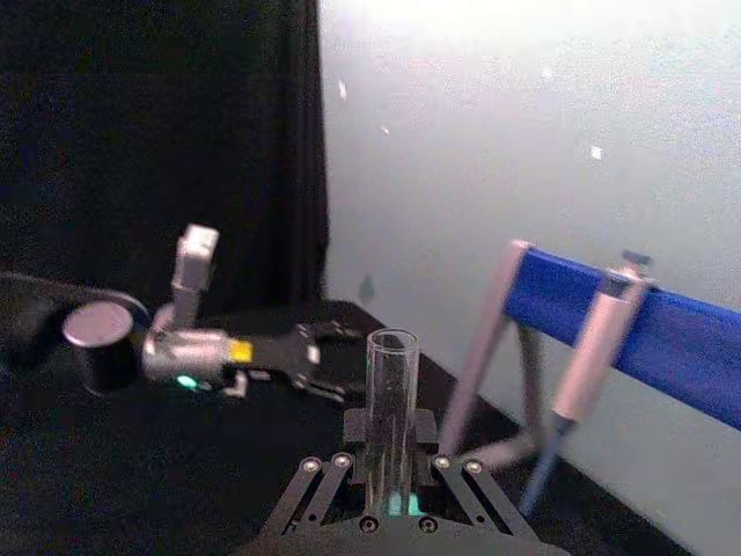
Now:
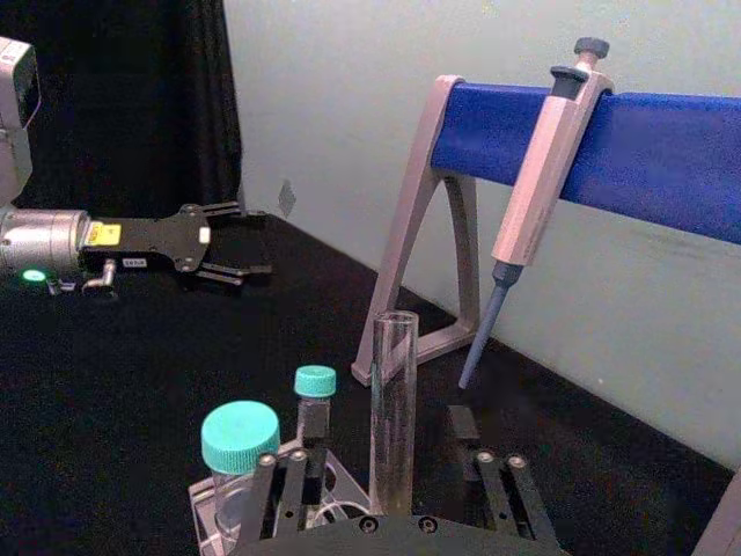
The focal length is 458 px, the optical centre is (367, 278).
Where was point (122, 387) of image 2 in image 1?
[236, 472]
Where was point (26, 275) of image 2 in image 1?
[179, 379]
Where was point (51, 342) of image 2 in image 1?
[178, 422]
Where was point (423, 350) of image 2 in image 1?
[489, 461]
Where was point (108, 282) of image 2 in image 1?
[242, 394]
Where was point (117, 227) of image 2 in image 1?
[248, 345]
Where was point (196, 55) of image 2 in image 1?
[298, 164]
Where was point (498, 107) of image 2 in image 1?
[562, 278]
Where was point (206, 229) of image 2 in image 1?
[315, 349]
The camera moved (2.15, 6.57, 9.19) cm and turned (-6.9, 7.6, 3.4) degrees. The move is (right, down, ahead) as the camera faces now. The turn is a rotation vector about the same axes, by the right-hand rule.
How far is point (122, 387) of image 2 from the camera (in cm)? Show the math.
Match in image 1: (236, 472)
Lens distortion: small
With the camera's turn undone = (236, 472) rotated by (6.9, -7.6, -3.4) degrees = (185, 426)
Parallax in x = 185 - 122 = 63 px
Pixels from centre = 185 - 367 = -182 px
Depth = (focal length * move right - pixels from centre * move ahead) / parallax = (458 * 2.15 - (-182) * 9.19) / 63 = (984.7 - (-1672.58)) / 63 = 2657.28 / 63 = 42.2 cm
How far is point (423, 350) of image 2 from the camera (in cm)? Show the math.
Match in image 1: (489, 461)
Lens distortion: small
With the camera's turn undone = (489, 461) rotated by (6.9, -7.6, -3.4) degrees = (431, 391)
Parallax in y = 391 - 350 = 41 px
Pixels from centre = 391 - 278 = 113 px
Depth = (focal length * move down - pixels from centre * move ahead) / parallax = (458 * 6.57 - 113 * 9.19) / 41 = (3009.06 - 1038.47) / 41 = 1970.59 / 41 = 48.1 cm
